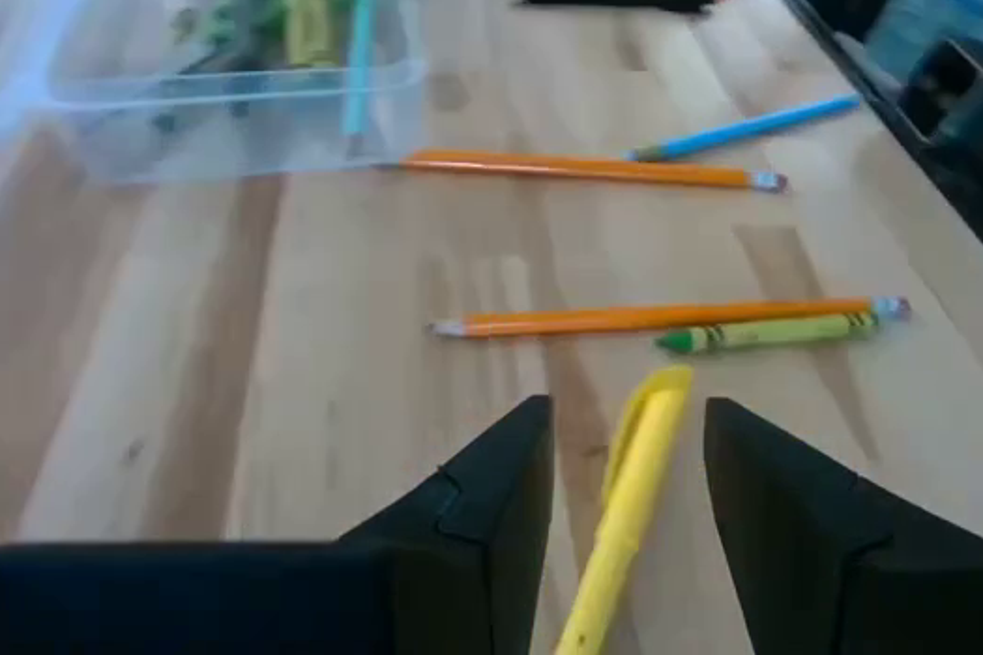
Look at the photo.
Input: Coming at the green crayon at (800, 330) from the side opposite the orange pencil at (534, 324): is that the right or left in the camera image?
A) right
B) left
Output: A)
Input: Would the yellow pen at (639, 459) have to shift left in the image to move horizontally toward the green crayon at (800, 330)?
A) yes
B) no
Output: B)
